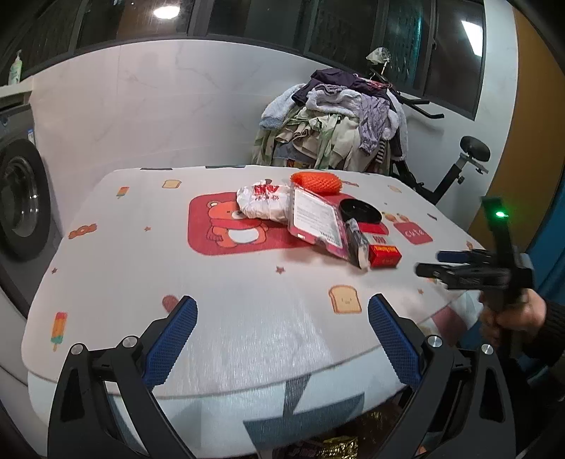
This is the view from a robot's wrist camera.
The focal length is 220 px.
Can you tell how far the red bear panel at <226, 230> is from the camera? In cm, please. Number only. -> 33.4
Which one is deeper in the image, the spot at <330, 379> or the round table at <105, 268>? -> round table at <105, 268>
what depth is the exercise bike at <459, 165> at
In cm, please. Number only. -> 87.1
Distance of the round table at <105, 268> relative to the red bear panel at <226, 230>? In cm, please. Number only. -> 19.6
For this image, determine the depth of the spot at <426, 108>. In cm, please. Number only. -> 111.1
Guess how far the spot at <286, 98> is from the lens. In cm, please. Number only. -> 100.1
So which is further, the spot at <448, 121> or the spot at <179, 373>? -> spot at <448, 121>
Is the spot at <377, 302> located more distant from the camera compared to the spot at <185, 363>? -> no
